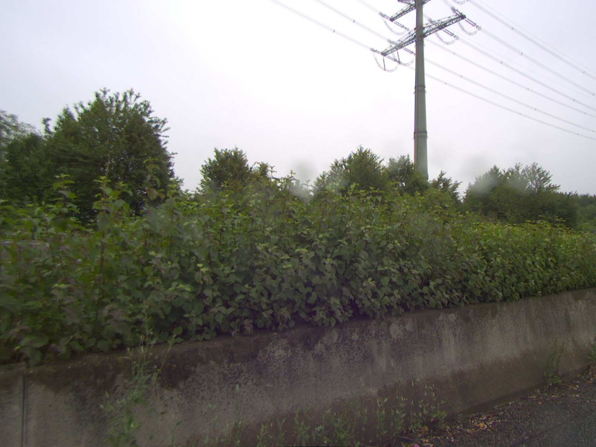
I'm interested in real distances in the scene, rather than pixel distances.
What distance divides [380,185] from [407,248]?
2746 centimetres

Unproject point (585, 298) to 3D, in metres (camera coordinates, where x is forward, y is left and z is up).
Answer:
(4.18, -3.41, -0.85)

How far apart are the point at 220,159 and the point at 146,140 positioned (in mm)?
8017

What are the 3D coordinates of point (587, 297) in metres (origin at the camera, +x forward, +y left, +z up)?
(4.26, -3.51, -0.86)

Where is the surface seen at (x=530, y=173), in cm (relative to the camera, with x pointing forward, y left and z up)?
(3919, -2563, 535)

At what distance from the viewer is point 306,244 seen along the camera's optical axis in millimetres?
2653

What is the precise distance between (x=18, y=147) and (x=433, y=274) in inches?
1183

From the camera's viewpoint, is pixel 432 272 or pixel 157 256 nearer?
pixel 157 256

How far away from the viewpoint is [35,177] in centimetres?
2483

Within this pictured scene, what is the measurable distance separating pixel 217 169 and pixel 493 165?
35.2 meters

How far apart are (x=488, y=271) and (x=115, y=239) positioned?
10.4ft

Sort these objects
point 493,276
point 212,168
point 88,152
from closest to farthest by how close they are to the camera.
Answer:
point 493,276 → point 88,152 → point 212,168

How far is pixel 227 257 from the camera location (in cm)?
258

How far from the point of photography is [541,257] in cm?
381

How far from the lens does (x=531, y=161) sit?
39971 millimetres

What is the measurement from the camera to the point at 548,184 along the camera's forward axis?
40.6 m

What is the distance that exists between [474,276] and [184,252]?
7.63ft

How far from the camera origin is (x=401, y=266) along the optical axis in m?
2.89

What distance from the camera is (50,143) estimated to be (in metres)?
25.9

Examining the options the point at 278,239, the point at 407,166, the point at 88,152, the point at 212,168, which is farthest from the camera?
the point at 407,166

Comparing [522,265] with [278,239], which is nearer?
[278,239]

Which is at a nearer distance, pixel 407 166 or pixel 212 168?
pixel 212 168

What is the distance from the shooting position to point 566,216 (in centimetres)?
4251
